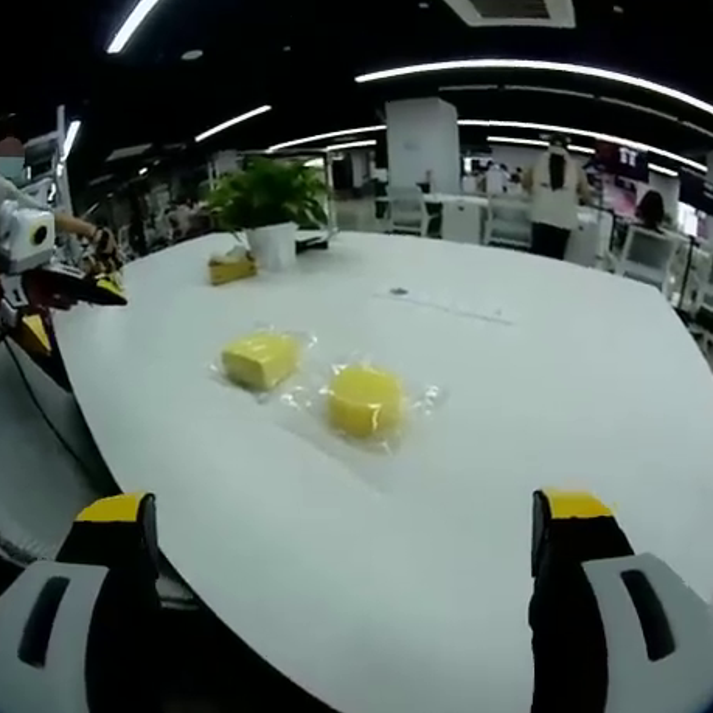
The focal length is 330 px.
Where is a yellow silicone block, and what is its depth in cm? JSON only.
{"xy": [365, 393], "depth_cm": 32.1}
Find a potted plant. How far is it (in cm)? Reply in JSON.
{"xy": [266, 199], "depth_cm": 78.7}
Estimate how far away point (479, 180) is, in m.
4.577
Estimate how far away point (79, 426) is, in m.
0.363
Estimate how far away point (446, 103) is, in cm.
424.3
